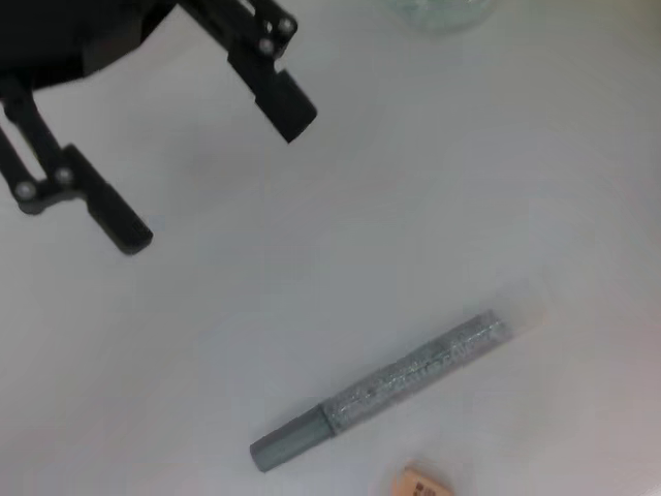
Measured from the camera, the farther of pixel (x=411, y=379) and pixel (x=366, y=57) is pixel (x=366, y=57).
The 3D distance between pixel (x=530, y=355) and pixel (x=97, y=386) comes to 18 cm.
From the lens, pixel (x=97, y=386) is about 27 cm away.
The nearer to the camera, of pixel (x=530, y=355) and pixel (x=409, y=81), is pixel (x=530, y=355).
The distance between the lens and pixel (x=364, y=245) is 28 cm.
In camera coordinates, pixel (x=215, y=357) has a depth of 27 cm.
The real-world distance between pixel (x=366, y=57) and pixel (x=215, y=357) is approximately 16 cm.
